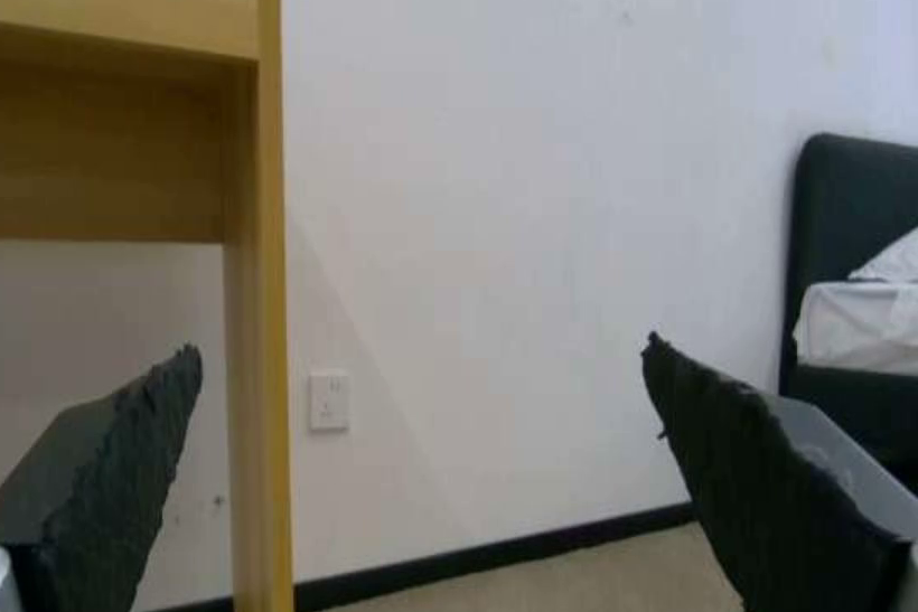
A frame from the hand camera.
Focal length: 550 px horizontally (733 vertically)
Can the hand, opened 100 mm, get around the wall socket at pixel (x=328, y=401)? Yes.
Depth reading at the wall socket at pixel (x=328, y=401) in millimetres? 1125 mm.
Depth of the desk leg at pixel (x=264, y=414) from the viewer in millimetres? 614 mm.
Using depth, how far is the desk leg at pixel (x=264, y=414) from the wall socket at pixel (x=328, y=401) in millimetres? 512 mm.
